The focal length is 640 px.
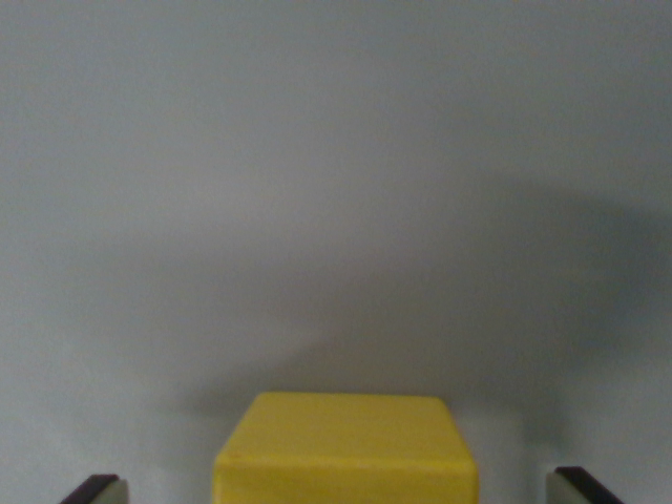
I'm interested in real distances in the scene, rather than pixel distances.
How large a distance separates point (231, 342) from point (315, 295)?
23mm

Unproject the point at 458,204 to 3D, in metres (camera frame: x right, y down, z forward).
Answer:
(0.027, -0.013, 0.147)

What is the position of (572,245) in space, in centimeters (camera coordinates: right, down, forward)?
(5.3, -0.3, 14.7)

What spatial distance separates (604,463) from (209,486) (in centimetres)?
9.3

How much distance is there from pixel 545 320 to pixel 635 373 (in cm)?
2.4

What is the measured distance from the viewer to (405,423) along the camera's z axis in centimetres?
13.0

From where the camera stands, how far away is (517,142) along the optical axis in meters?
0.145

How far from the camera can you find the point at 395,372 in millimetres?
150

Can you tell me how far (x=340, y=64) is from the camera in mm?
144

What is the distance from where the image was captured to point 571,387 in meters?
0.150

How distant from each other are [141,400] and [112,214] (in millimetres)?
44

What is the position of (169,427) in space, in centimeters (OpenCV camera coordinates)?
(-4.0, 4.0, 15.3)

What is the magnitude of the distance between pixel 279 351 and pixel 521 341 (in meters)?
0.056

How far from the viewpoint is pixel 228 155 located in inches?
5.78

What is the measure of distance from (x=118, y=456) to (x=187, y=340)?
0.107 ft

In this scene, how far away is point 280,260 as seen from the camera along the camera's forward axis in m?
0.149

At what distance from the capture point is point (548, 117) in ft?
0.474

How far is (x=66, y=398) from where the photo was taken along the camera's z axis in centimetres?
15.3
